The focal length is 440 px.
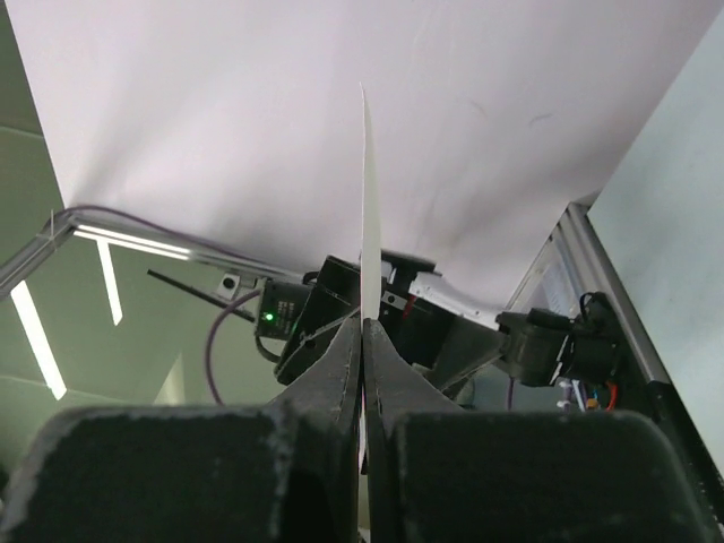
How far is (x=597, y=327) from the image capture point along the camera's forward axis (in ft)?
1.882

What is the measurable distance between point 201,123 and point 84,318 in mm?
782

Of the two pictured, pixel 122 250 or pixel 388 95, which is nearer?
pixel 388 95

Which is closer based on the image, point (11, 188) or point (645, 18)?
point (645, 18)

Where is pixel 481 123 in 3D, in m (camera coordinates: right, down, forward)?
(0.180, -0.236, 0.694)

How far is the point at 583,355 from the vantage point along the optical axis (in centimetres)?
51.3

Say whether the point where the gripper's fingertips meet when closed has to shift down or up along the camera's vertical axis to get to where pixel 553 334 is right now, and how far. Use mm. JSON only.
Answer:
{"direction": "down", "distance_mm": 50}

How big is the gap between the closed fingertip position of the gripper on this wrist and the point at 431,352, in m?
0.219

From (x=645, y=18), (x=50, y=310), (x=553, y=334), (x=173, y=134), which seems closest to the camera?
(x=553, y=334)

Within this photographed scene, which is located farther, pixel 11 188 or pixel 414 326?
pixel 11 188

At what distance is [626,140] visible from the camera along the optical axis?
68.2cm

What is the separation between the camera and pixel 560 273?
29.04 inches

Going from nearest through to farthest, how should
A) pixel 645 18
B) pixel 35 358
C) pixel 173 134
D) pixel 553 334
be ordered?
1. pixel 553 334
2. pixel 645 18
3. pixel 173 134
4. pixel 35 358

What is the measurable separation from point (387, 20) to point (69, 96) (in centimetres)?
54.1

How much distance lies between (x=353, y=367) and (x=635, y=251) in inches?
22.92

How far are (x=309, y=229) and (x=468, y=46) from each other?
419 millimetres

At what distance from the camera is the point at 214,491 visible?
30mm

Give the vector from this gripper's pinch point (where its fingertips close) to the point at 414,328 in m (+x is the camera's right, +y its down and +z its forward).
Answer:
(0.039, 0.026, 0.202)

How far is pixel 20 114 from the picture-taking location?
89.4cm

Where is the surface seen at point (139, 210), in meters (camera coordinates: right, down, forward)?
(-0.451, -0.125, 0.872)

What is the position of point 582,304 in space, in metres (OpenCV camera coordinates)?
(0.290, 0.041, 0.593)

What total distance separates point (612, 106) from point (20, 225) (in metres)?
1.283

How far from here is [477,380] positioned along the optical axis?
0.993m

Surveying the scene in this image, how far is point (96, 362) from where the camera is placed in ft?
4.365

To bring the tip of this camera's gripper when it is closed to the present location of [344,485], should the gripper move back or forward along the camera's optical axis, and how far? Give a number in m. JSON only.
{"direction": "back", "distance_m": 0.093}

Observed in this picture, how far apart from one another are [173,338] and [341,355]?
124.1 centimetres

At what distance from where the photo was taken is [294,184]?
79.5cm
